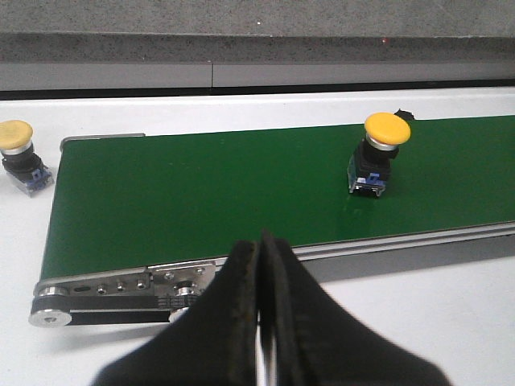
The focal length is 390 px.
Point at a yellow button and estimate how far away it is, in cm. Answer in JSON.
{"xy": [387, 128], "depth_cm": 33.6}
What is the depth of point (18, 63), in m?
0.48
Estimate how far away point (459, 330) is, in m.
0.36
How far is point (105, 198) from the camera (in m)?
0.34
